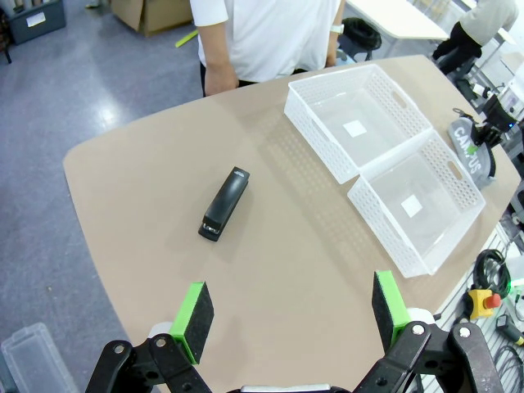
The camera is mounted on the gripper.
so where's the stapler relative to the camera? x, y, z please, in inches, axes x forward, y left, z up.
(16.5, 2.1, -0.2)
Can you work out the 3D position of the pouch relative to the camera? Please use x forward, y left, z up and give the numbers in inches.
(26.1, -21.8, 6.0)
